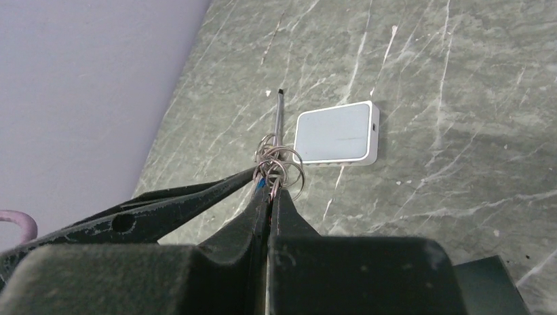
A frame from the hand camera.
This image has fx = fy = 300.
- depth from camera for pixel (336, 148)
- 0.339 m
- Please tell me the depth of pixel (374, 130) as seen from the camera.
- 0.325 m
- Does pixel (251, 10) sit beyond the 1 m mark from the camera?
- No
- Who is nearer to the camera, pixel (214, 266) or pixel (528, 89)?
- Pixel (214, 266)
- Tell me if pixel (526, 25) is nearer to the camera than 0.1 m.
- No
